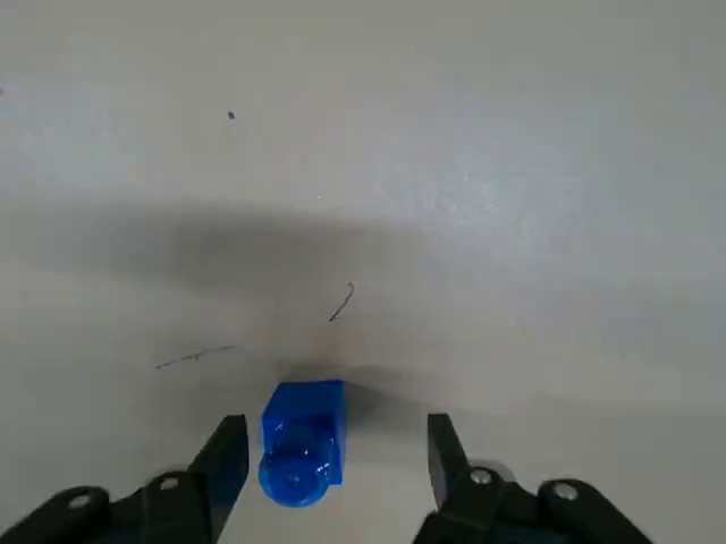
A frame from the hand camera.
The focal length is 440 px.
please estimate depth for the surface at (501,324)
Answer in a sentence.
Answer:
The distance from the camera to the surface at (501,324) is 204 mm.
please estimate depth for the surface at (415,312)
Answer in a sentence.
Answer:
The distance from the camera to the surface at (415,312) is 204 mm.
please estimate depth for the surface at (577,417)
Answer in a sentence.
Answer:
The distance from the camera to the surface at (577,417) is 210 mm.
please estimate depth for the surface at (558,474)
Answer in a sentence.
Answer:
The distance from the camera to the surface at (558,474) is 213 mm.
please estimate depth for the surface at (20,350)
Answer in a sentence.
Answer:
The distance from the camera to the surface at (20,350) is 208 mm.
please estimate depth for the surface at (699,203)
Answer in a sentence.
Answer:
The distance from the camera to the surface at (699,203) is 197 mm.
